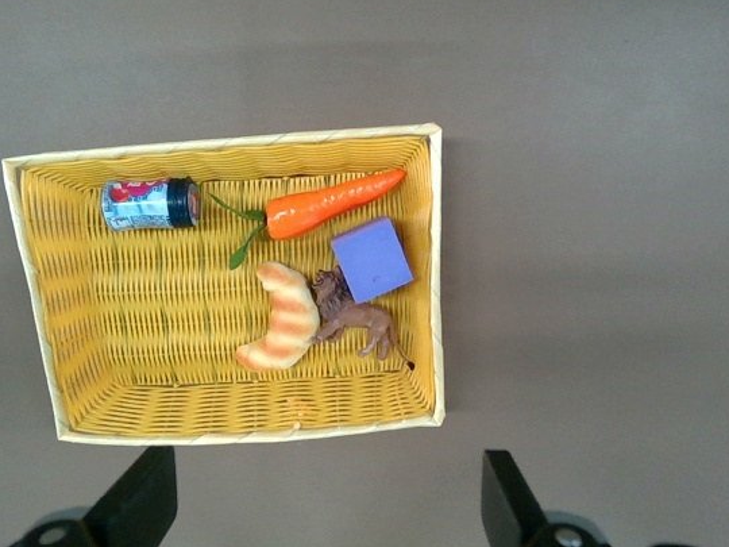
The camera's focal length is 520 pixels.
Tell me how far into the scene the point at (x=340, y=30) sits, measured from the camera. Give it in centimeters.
Estimated at 50.4 cm.
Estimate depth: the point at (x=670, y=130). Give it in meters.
Estimated at 0.527 m.
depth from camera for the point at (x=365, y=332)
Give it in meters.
Approximately 0.557 m.
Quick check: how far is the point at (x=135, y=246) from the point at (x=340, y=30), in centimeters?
About 29.9 cm apart.
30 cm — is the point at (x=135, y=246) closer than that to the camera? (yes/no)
no
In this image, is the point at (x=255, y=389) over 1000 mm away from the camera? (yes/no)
no
